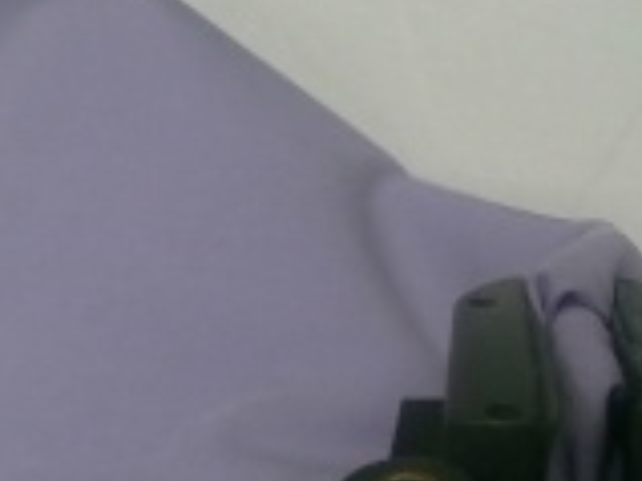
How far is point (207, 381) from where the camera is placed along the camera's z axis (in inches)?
5.23

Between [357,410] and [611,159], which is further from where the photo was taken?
[611,159]

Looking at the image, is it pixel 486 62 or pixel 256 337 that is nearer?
pixel 256 337

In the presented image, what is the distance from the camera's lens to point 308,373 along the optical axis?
128 mm

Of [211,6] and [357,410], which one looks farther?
[211,6]

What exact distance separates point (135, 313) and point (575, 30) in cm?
10.3

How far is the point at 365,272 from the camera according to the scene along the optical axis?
142mm

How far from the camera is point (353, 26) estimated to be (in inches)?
7.68

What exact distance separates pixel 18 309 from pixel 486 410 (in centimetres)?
10.2

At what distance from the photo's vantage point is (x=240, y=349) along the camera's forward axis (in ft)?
0.446

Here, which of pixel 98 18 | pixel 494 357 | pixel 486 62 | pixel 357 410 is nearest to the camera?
pixel 494 357

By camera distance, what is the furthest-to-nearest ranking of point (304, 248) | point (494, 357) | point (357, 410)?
point (304, 248)
point (357, 410)
point (494, 357)

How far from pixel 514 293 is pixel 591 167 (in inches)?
2.36

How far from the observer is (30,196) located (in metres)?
0.178

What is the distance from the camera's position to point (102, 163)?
17.8 centimetres

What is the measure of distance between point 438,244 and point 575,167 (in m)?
0.034

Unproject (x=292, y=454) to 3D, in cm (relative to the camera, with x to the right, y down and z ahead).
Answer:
(-0.4, 2.8, 11.7)

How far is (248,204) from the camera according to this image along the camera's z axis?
0.531 feet

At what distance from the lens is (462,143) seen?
6.49 inches

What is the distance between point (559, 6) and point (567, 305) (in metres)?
0.098

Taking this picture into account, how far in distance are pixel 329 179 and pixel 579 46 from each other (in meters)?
0.060

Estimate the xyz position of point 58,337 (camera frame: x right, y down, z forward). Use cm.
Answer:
(-4.0, 1.6, 14.8)

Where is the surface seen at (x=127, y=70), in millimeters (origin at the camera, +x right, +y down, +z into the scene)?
(-38, -34, 192)
